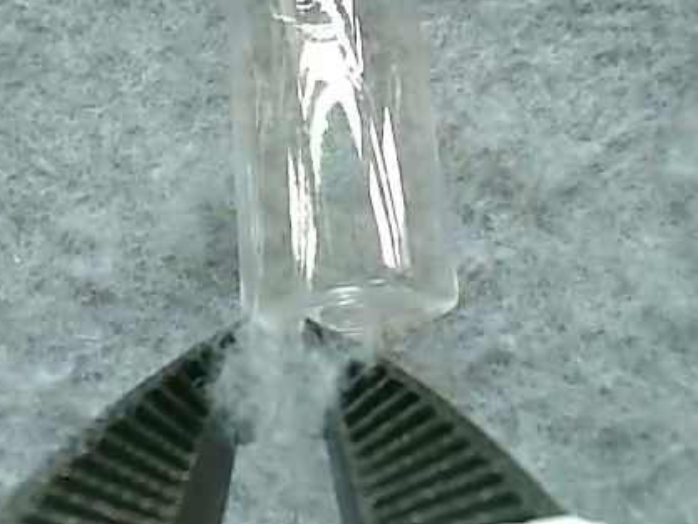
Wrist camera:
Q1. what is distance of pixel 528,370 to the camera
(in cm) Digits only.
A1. 16.6

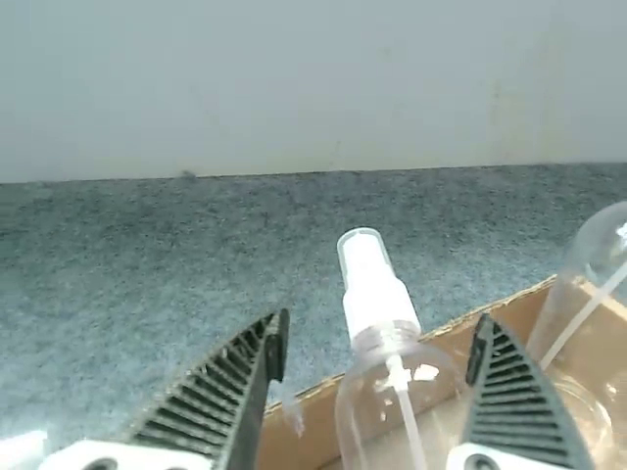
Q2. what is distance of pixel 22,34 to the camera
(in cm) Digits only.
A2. 26.2

